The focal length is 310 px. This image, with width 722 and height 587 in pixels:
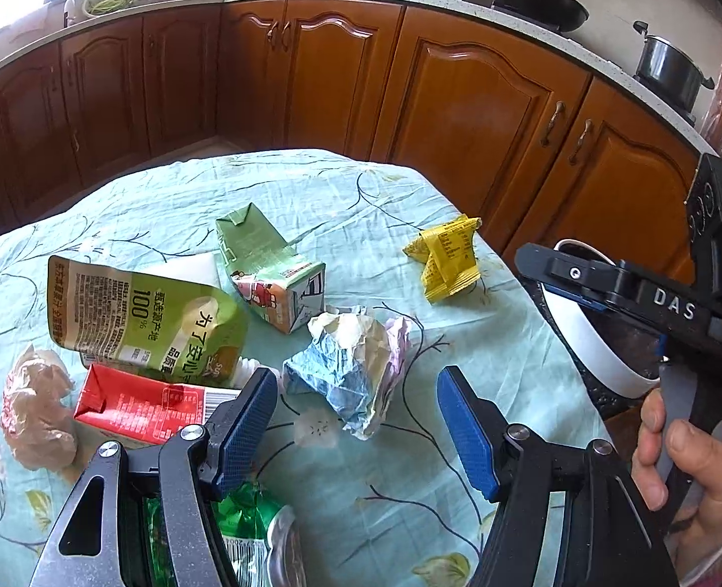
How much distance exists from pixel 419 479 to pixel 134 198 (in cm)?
35.7

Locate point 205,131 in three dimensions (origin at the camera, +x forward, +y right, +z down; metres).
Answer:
(1.206, -0.743, -0.776)

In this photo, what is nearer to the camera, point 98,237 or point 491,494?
point 491,494

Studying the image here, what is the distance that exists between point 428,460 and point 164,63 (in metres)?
1.476

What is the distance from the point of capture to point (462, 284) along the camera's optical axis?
22.6 cm

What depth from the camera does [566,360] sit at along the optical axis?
0.220 meters

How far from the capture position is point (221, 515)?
0.098m

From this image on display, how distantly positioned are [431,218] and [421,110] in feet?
1.697

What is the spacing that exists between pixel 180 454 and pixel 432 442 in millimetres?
144

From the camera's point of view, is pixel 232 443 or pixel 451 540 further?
pixel 451 540

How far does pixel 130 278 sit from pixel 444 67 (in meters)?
0.739

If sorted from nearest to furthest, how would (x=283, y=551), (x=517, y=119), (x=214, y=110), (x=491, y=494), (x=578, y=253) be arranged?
(x=491, y=494)
(x=283, y=551)
(x=578, y=253)
(x=517, y=119)
(x=214, y=110)

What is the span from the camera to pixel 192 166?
0.407 metres

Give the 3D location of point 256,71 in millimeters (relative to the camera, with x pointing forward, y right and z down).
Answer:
(904, -390, -837)

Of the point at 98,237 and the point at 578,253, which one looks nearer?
the point at 98,237

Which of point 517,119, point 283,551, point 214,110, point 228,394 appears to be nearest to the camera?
point 283,551

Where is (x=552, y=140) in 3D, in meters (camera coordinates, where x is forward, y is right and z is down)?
(0.500, 0.403, -0.318)

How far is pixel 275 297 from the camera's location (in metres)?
0.171

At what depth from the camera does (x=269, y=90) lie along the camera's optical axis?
0.926 m

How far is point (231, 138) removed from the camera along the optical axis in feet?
4.036

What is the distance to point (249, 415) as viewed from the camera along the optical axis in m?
0.088

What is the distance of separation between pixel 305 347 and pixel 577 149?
2.092 ft

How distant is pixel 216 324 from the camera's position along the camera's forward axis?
13.7 centimetres
